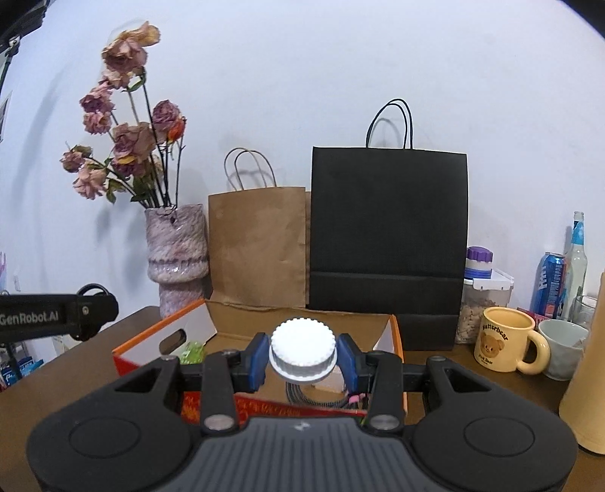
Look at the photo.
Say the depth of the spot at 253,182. 55.4 centimeters
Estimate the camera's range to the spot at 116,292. 70.6 centimeters
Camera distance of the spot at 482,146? 44.3 centimeters
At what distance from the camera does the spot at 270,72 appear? 48.8 centimeters
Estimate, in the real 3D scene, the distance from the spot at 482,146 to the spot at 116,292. 101.1 centimeters
